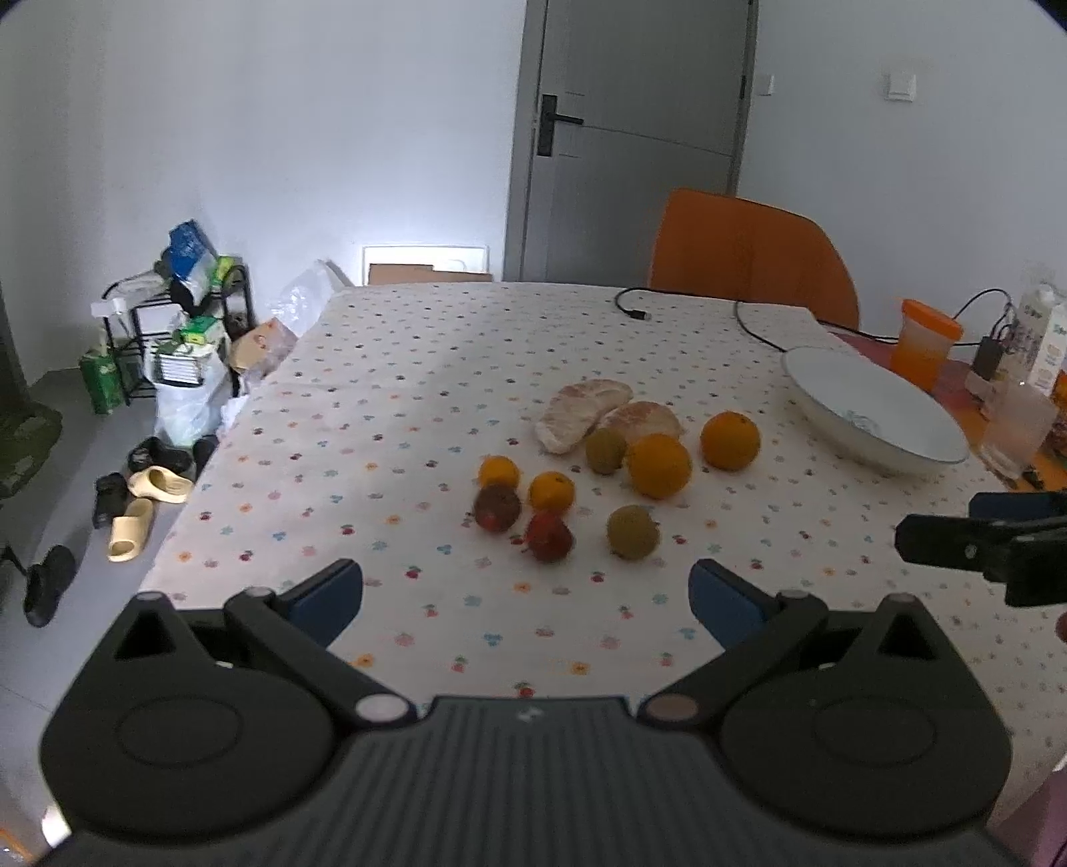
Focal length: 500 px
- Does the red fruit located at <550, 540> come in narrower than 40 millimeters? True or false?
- true
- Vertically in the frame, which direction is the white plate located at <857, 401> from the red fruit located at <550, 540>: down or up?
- up
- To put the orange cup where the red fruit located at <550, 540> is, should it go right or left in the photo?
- left
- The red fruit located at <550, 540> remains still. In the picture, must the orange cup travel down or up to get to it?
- down
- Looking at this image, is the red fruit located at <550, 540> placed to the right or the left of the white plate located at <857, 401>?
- left
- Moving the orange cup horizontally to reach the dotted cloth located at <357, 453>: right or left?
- left
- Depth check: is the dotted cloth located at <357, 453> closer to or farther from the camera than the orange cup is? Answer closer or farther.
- closer
